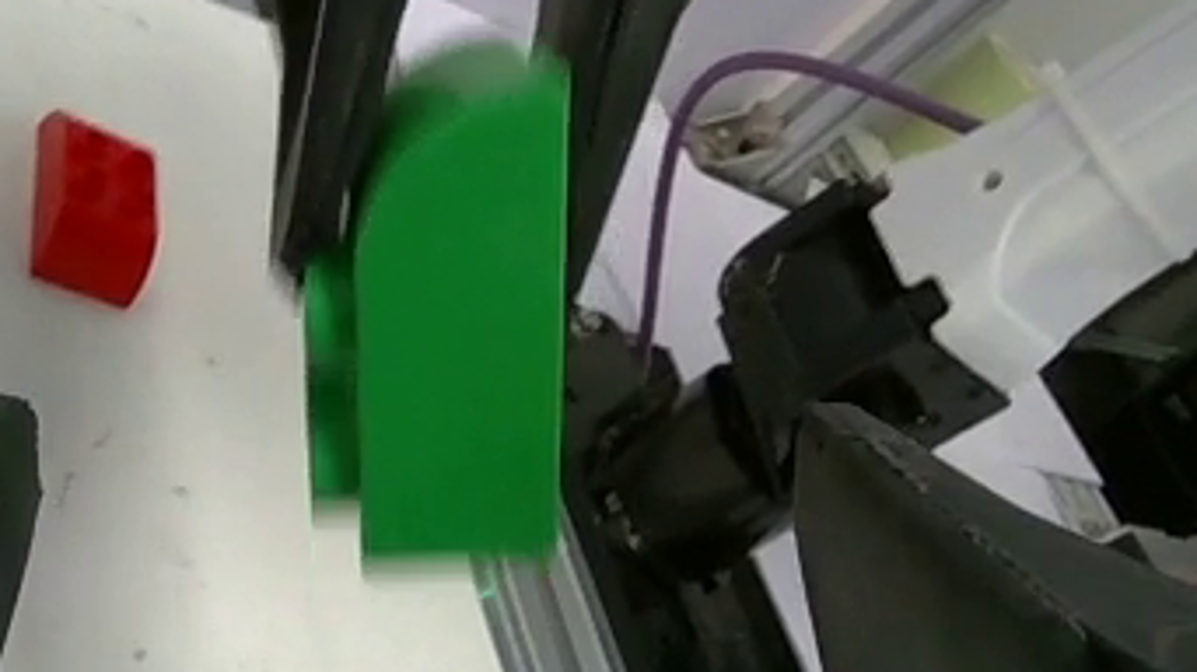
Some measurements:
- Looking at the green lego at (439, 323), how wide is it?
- 2.5 centimetres
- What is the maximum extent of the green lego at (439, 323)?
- 4.9 centimetres
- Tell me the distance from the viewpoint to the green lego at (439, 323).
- 13.1 centimetres
